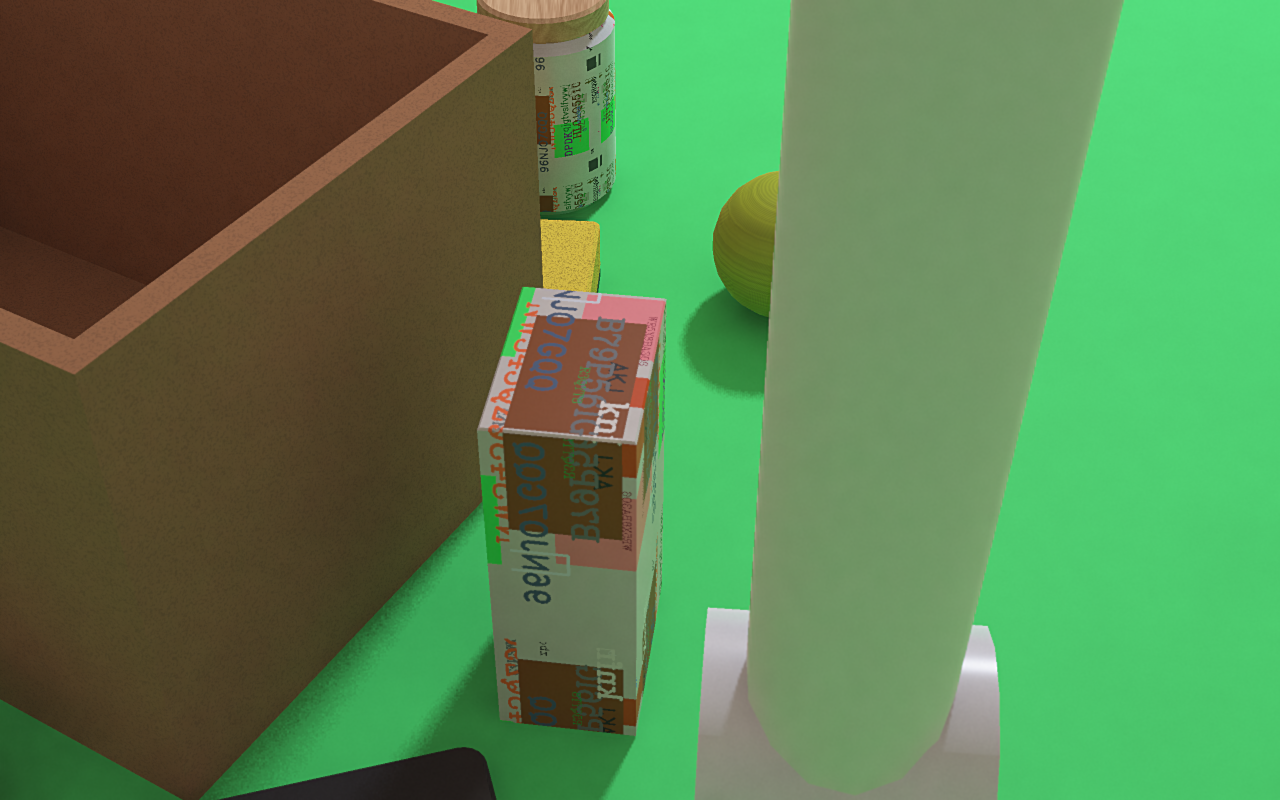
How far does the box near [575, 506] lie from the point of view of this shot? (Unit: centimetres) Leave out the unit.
61.3

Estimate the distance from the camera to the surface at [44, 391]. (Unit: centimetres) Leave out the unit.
54.1

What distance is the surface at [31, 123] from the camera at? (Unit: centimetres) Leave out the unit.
89.5

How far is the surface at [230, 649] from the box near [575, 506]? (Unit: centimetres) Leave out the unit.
15.2

